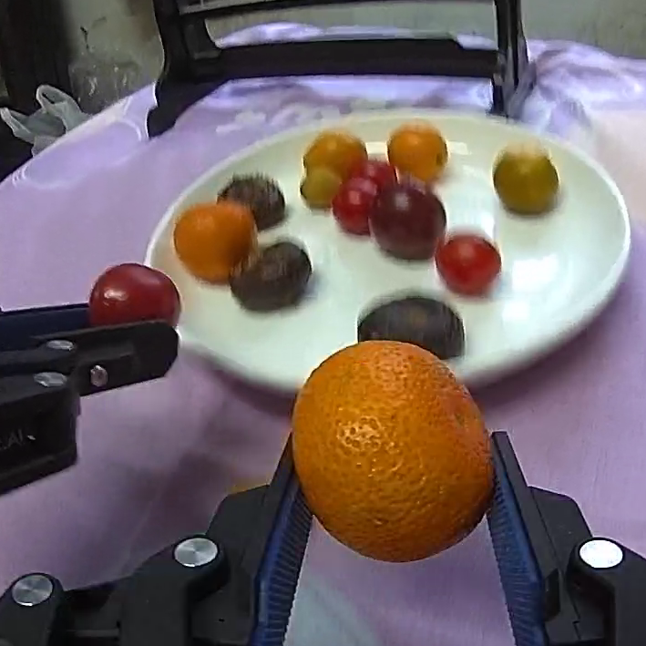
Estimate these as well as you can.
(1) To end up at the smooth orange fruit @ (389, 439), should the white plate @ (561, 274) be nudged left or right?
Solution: left
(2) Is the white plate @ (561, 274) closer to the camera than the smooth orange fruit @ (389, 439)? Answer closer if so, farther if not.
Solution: farther
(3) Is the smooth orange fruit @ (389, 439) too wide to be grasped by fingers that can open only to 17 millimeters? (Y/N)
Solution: Y
